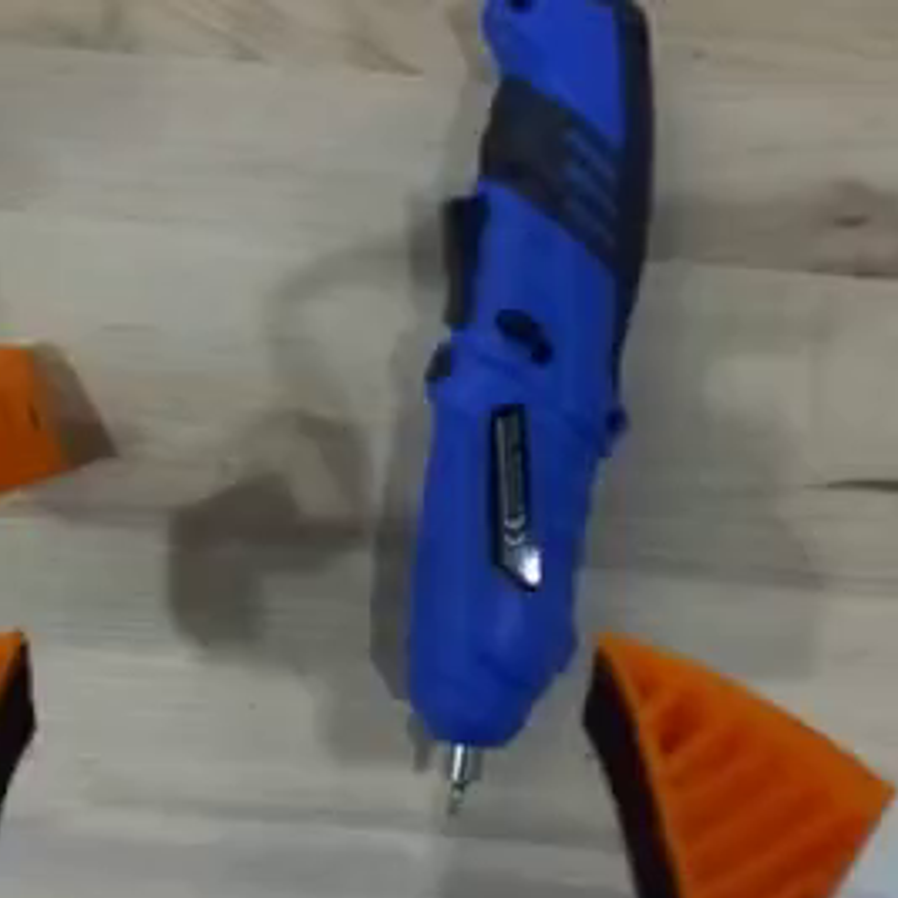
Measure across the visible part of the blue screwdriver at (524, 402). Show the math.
True size ≈ 5.3 cm
Edges: (428, 392), (622, 414)
Size in the image = √((622 - 428)² + (414 - 392)²) = 195 px
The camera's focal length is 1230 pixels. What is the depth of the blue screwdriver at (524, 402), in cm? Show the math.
Depth = focal length · true size / size in the image = 1230 · 5.3 / 195 = 33.4 cm
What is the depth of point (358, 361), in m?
0.368
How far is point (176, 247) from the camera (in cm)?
36.4
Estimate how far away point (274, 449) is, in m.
0.374
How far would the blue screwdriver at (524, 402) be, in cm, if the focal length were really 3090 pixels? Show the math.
Depth = focal length · true size / size in the image = 3090 · 5.3 / 195 = 84.0 cm
